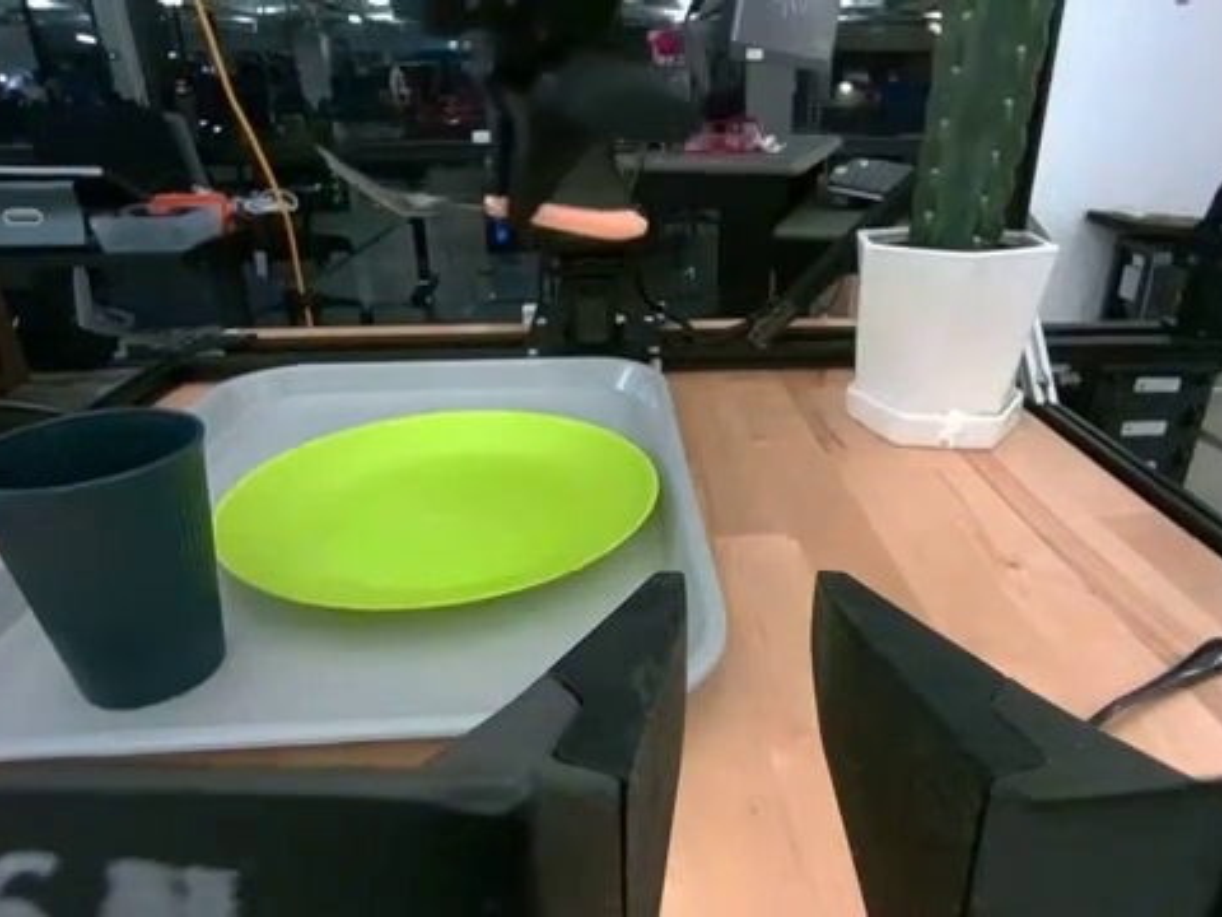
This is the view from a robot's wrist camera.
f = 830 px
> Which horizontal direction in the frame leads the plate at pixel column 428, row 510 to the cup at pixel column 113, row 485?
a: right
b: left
b
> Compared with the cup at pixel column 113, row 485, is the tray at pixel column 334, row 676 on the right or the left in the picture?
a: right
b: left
a
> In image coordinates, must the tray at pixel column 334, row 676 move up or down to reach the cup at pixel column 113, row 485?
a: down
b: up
b
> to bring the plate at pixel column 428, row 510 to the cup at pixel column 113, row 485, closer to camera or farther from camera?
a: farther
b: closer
b
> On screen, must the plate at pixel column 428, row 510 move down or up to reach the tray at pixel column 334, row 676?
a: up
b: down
b
